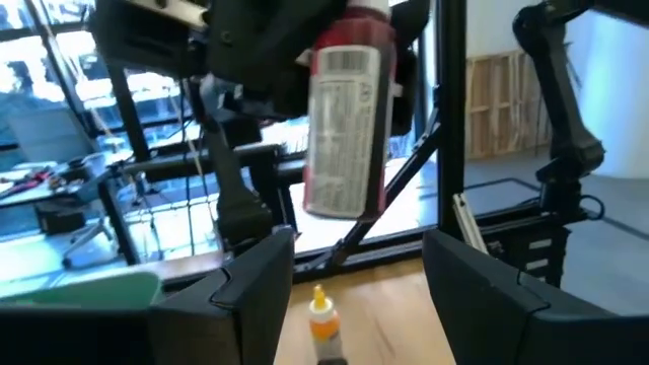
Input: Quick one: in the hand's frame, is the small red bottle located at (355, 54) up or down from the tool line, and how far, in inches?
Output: 2.4 in up
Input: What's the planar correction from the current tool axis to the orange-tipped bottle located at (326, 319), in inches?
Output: 0.5 in to the left, 8.3 in down
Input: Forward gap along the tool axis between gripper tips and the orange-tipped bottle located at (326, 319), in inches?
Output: 7.8 in
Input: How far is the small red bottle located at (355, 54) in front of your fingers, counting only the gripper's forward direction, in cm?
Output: 3.6 cm
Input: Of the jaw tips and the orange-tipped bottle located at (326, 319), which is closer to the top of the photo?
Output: the jaw tips
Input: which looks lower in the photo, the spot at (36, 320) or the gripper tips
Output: the spot at (36, 320)
